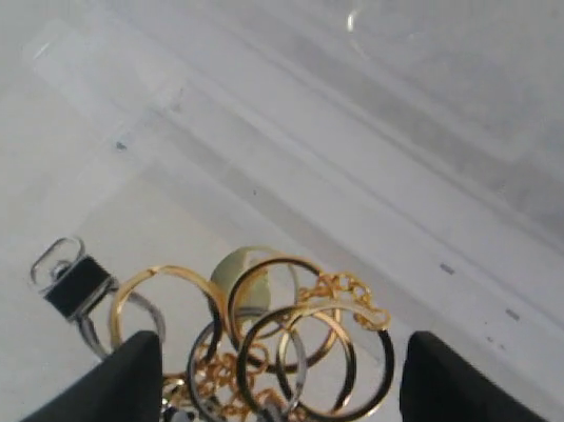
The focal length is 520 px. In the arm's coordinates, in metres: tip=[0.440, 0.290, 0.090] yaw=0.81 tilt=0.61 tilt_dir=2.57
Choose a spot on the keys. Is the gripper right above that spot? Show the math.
Keys: at (274, 353)
Spot straight below the gripper: (303, 366)
Gap right in the picture ≈ -0.010 m
Gap up in the picture ≈ 0.004 m
Picture right, in the arm's axes = (cos(yaw), sin(yaw)) = (cos(0.81), sin(0.81)) = (0.689, 0.724)
Picture up, in the arm's axes = (-sin(yaw), cos(yaw)) = (-0.724, 0.689)
Move = gap right · picture right + gap up · picture up = -0.010 · (0.689, 0.724) + 0.004 · (-0.724, 0.689) = (-0.010, -0.004) m
New position = tip + move = (0.440, 0.290) + (-0.010, -0.004) = (0.430, 0.286) m
Distance to move = √((-0.010)² + (-0.004)²) = 0.011 m
Lined up (within 0.02 m)? 0.011 < 0.02, so yes
